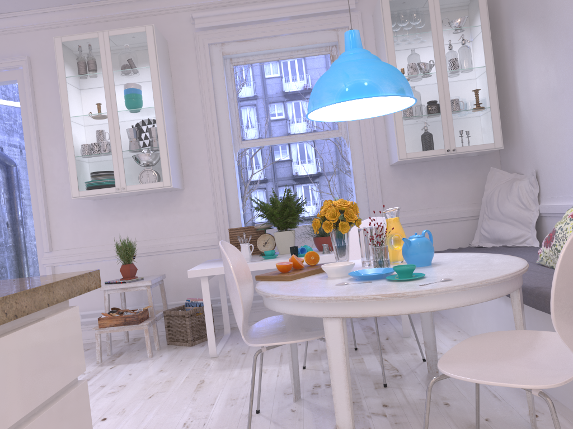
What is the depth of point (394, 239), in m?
2.33
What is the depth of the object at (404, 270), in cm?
188.3
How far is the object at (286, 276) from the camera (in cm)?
237.6
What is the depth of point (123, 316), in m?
3.61
